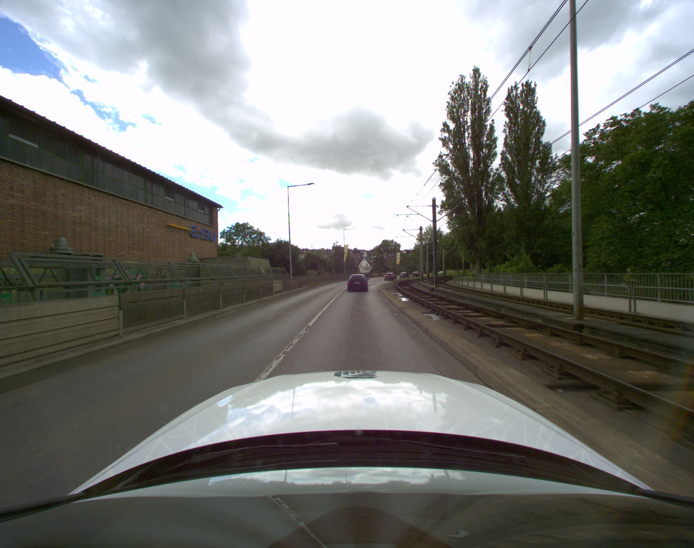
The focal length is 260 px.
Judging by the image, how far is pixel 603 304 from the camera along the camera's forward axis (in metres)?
10.7

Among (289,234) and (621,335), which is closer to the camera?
(621,335)

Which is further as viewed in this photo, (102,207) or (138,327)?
(102,207)

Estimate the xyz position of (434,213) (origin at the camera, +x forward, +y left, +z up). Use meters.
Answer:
(20.19, -6.40, 4.54)

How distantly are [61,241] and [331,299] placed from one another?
1378 centimetres

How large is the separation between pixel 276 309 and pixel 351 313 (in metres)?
3.40

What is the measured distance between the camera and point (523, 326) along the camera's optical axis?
6.14 meters

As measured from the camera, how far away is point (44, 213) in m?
12.2

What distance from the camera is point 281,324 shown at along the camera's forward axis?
316 inches

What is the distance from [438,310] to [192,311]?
7999 mm

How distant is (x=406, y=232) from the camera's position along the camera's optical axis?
32480mm

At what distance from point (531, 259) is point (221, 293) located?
27271 mm

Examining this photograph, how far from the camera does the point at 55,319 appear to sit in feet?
14.7

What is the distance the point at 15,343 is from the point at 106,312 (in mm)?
1473

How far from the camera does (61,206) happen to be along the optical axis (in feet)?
42.4

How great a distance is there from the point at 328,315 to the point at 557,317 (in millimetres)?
6842

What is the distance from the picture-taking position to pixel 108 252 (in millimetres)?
15372

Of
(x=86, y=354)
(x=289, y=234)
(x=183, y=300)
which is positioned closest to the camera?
(x=86, y=354)

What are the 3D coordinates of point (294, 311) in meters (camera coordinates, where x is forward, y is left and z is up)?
(10.67, 2.35, -1.58)

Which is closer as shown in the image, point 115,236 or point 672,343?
point 672,343

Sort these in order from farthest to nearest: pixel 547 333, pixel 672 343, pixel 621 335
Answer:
pixel 547 333, pixel 621 335, pixel 672 343

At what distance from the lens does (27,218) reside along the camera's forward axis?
11550mm

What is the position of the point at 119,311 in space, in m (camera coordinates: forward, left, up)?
(5.66, 5.08, -0.85)
